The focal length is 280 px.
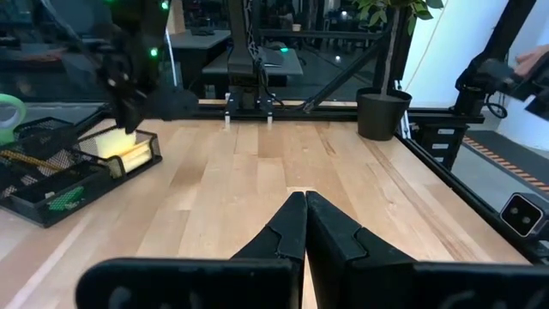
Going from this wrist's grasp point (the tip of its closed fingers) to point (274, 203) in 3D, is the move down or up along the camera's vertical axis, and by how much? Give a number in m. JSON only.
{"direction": "down", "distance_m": 0.050}

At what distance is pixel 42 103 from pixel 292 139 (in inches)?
145.41

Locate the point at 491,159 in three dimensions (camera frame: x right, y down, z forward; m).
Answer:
(1.744, 0.016, 2.238)

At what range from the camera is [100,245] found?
0.329 meters

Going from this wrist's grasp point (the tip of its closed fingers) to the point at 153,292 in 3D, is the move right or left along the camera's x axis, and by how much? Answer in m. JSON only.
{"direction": "left", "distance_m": 0.026}

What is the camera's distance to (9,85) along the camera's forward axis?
292.8 cm

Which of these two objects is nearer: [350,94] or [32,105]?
[350,94]

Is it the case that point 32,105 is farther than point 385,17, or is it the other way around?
point 32,105

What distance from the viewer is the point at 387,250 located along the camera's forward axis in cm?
6.2

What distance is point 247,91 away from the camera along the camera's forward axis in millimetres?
694

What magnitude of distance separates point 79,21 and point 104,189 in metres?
0.240

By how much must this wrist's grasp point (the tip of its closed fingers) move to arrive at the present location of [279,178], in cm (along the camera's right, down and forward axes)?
(-0.6, 1.7, 36.7)

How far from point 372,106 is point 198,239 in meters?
0.447

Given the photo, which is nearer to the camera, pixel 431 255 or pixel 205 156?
pixel 431 255

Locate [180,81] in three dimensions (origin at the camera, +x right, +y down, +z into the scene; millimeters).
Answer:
(-349, -275, 1000)

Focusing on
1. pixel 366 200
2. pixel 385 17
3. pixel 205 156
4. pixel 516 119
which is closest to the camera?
pixel 366 200

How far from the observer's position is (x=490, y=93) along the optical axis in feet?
2.342

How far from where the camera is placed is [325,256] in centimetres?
7.3

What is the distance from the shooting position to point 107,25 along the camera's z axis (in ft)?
0.954

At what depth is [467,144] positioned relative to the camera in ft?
8.060

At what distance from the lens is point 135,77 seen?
34.4cm

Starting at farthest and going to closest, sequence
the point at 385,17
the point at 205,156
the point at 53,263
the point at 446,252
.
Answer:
the point at 385,17 → the point at 205,156 → the point at 446,252 → the point at 53,263

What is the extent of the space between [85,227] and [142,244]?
0.291 feet

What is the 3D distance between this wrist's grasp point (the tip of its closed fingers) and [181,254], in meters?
0.263

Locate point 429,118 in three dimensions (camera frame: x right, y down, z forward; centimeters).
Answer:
(40.6, -10.2, 73.6)

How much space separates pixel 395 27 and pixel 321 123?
270 millimetres

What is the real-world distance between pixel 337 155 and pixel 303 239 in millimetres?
504
